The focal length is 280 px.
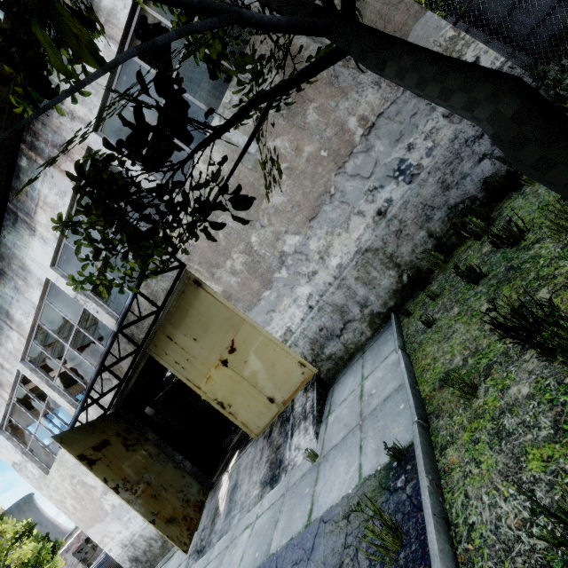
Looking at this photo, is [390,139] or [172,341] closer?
[390,139]

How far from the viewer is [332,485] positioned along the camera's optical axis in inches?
142

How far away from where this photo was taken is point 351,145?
529 cm

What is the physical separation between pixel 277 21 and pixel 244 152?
1.21 meters

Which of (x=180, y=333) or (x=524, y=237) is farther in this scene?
(x=180, y=333)

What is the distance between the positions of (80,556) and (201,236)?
47906 millimetres

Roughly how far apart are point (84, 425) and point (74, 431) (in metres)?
0.47

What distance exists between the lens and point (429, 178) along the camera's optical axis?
5.08m

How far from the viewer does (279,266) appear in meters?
6.26

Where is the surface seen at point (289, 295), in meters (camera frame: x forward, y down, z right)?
(6.36, 0.27, 0.13)

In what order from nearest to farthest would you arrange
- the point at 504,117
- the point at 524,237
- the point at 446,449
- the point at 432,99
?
the point at 504,117 → the point at 432,99 → the point at 446,449 → the point at 524,237

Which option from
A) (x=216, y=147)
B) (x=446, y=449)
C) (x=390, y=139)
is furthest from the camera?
(x=216, y=147)

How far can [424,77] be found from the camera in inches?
82.1

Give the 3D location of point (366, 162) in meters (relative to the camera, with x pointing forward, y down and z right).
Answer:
(5.29, -2.26, 1.53)

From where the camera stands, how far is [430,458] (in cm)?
240

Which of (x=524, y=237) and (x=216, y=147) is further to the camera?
(x=216, y=147)

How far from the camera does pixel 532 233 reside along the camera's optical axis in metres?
3.38

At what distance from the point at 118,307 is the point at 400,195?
16881 mm

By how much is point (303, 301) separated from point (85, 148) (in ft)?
21.0

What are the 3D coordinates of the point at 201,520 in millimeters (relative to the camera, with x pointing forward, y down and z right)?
(7855, 6542, -2271)

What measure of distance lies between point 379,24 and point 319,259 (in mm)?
4096

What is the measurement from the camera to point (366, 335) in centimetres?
611

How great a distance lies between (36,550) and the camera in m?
20.0
